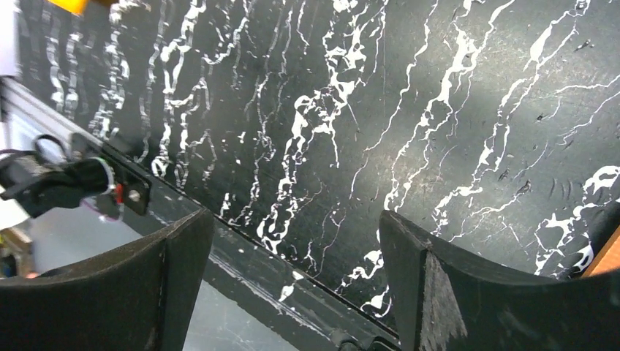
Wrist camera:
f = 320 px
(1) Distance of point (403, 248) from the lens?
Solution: 4.3 in.
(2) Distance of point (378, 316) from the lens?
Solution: 15.6 in.
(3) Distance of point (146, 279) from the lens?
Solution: 3.4 in.
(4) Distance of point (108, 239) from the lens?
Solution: 24.0 in.
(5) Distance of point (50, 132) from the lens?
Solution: 23.5 in.
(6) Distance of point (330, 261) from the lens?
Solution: 15.9 in.
